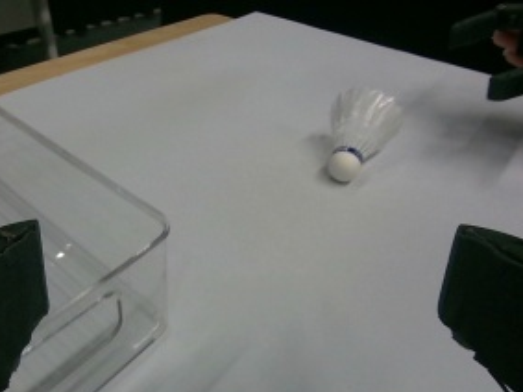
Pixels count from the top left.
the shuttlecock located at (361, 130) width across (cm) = 5.1
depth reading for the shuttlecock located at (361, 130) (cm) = 33.5
